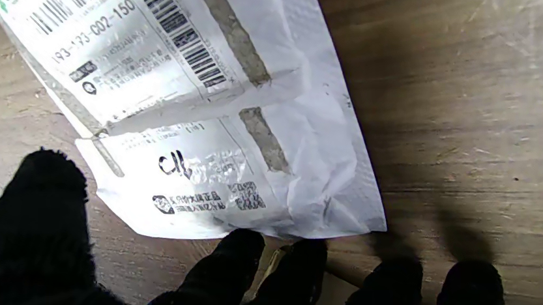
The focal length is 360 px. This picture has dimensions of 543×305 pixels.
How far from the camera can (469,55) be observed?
0.343ft

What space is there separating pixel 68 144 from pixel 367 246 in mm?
179

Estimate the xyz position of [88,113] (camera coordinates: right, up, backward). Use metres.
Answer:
(-0.090, 0.019, -0.169)

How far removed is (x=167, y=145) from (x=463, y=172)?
117 mm

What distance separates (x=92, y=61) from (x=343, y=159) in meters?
0.113

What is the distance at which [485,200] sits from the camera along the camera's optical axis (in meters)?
0.132

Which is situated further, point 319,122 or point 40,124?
point 40,124

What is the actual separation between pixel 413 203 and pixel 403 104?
0.045 metres

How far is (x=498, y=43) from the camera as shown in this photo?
3.93 inches

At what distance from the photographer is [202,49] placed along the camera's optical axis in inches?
4.93

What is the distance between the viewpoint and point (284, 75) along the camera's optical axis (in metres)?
0.123

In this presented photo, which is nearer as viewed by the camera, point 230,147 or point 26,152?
point 230,147

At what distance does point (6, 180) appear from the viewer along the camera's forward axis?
0.280 m

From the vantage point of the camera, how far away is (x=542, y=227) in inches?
5.18

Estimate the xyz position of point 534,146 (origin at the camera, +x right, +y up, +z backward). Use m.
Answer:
(0.081, 0.002, -0.115)

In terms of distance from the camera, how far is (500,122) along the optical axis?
0.372 feet

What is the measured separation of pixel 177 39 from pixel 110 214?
160mm

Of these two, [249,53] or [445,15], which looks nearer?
[445,15]

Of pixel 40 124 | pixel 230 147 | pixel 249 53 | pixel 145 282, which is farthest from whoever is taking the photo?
pixel 145 282

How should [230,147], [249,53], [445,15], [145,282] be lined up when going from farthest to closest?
[145,282], [230,147], [249,53], [445,15]

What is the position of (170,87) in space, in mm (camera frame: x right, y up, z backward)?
(-41, 26, -140)

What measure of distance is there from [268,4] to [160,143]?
0.079 meters

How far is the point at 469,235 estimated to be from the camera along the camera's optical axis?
14.5 centimetres
